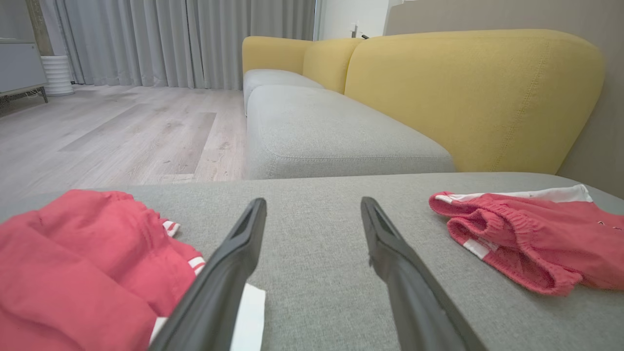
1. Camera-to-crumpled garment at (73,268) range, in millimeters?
138 mm
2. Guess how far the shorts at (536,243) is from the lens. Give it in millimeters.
192 mm
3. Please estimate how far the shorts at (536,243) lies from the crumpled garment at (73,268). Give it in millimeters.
338 mm
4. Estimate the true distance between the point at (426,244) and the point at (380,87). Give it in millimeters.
1057 mm
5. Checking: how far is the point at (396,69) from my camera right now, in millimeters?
1011 mm
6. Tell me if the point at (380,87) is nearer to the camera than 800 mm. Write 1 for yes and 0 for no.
0
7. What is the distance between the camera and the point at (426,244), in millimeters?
236 mm
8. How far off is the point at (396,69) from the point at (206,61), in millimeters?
2841 mm
